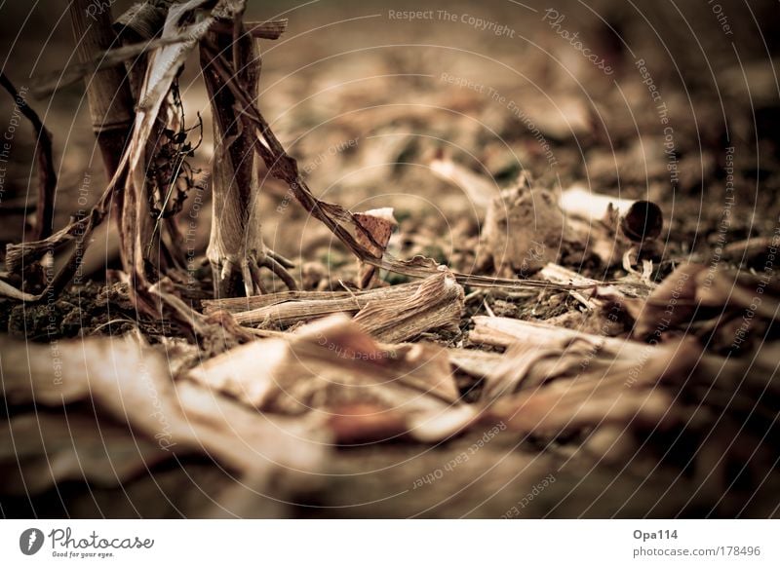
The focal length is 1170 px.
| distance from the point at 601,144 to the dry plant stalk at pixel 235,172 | 259 millimeters |
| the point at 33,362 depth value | 523 millimeters |
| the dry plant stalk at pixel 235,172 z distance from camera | 541 millimeters |
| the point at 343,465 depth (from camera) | 509 millimeters |
